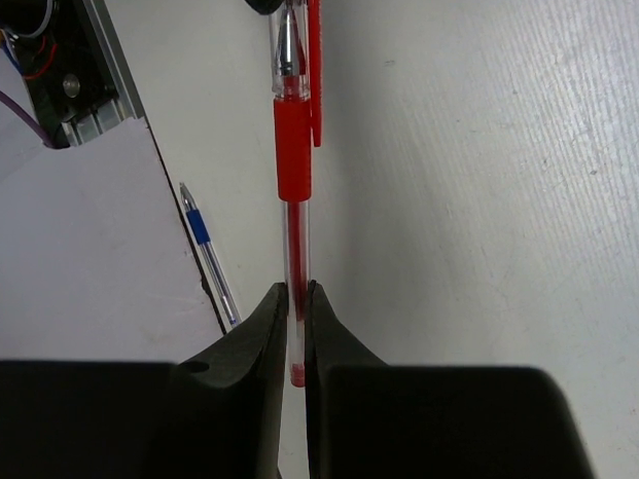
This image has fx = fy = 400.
What's the spatial distance between pixel [478, 133] and pixel [317, 338]? Measure in centimeters. Number only.
=> 20.7
How do pixel [401, 280] and pixel [317, 338] compare, which is closer to the camera?
=> pixel [317, 338]
I need the actual distance from pixel [334, 351] to pixel [608, 157], not the on-screen one. Measure in centimeters. Number only.
=> 22.7
Which is the far one, pixel [478, 133] or pixel [334, 351]?
=> pixel [478, 133]
Please report the distance between the lens and pixel [535, 195]. Measure in centimeters. Number only.
=> 24.6
